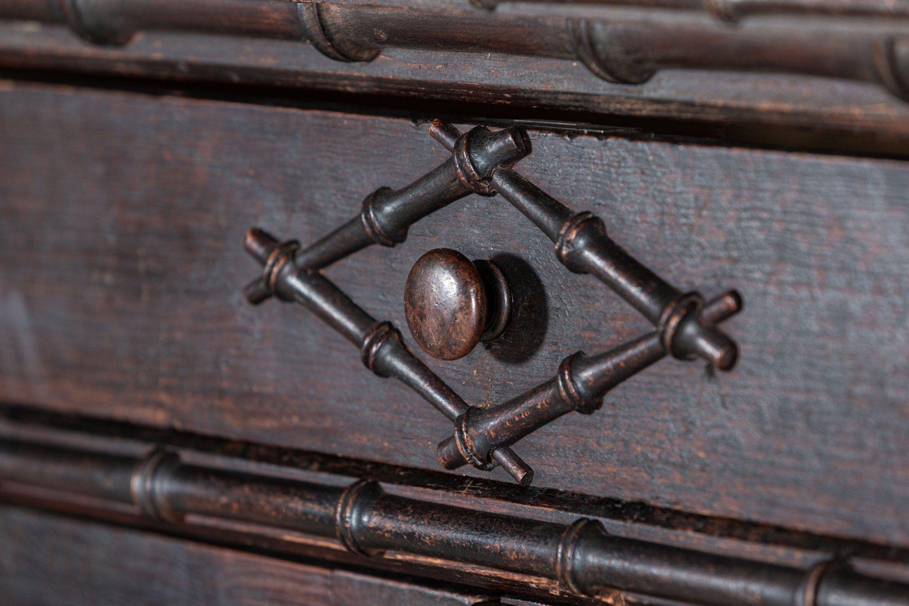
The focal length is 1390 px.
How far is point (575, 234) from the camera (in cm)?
35.4
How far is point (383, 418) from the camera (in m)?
0.399
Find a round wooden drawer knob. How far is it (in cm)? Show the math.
Pixel: (454, 303)
Opposite edges: (407, 279), (504, 328)
Apparent size = sqrt((504 - 407)^2 + (328 - 279)^2) = 109 px
True size: about 2.8 cm
Depth = focal length * true size / apparent size = 1390 * 2.8 / 109 = 35.7 cm
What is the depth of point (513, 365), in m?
0.376
